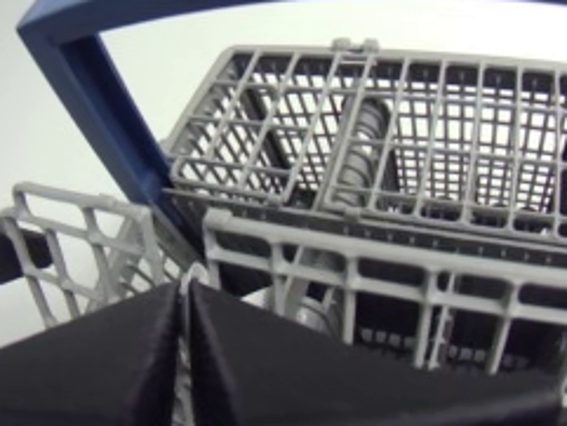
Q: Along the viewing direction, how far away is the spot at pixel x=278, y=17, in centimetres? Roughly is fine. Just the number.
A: 41
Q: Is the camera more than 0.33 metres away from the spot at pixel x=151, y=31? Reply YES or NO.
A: YES
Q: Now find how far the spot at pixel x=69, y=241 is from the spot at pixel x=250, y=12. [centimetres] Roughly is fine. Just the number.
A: 24
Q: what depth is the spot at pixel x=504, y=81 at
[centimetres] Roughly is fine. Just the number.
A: 19
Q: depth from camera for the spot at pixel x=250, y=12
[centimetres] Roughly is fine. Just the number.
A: 42
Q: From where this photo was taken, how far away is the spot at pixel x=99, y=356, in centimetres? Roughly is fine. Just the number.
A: 6
